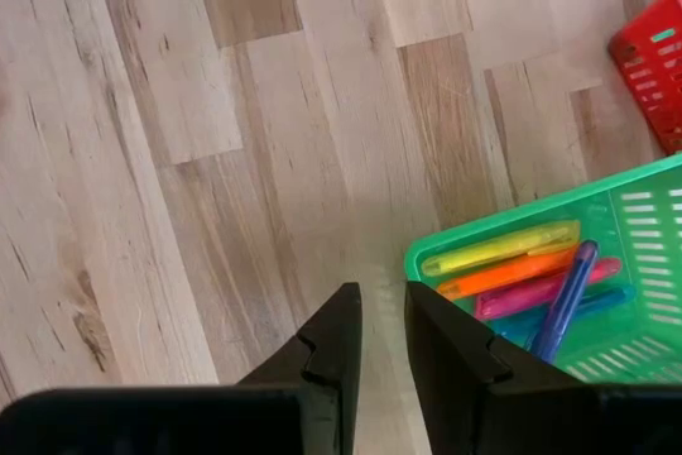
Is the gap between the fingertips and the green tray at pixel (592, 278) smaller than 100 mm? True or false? False
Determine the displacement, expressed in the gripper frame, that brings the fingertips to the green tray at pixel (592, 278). Right by 122 mm, down by 48 mm and forward by 102 mm
